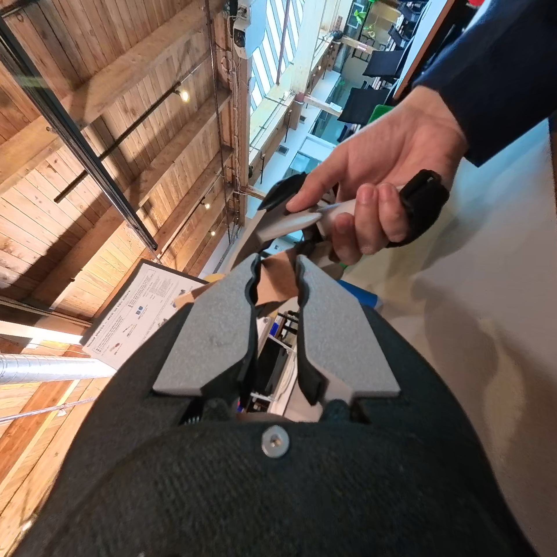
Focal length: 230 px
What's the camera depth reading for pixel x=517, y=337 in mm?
Approx. 129 millimeters
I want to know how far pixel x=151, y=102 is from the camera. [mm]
Approx. 3158 millimeters
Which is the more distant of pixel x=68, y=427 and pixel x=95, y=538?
Pixel x=68, y=427
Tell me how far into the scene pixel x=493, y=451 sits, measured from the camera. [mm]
Approx. 117 millimeters
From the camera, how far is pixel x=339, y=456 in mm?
Approx. 48 millimeters
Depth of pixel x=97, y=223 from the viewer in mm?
Approx. 3136 millimeters
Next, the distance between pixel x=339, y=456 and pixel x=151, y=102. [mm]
Approx. 4301 millimeters
